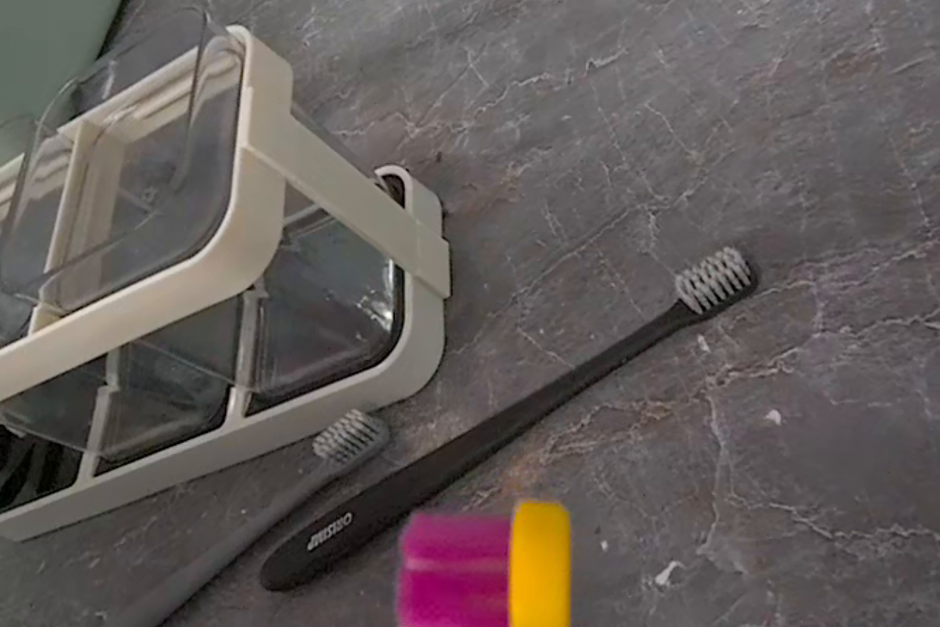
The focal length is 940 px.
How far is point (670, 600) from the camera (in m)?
0.244
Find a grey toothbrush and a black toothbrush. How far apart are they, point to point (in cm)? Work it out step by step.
Grey toothbrush: at (357, 437), depth ≈ 31.2 cm
Black toothbrush: at (713, 284), depth ≈ 26.6 cm
Offset in the image plane ≈ 11.9 cm
Depth offset = 31.2 - 26.6 = 4.6 cm
Total distance = sqrt(offset in the image plane^2 + depth offset^2) = sqrt(11.9^2 + 4.6^2) = 12.8 cm
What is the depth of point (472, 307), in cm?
32.8
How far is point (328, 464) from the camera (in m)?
0.323
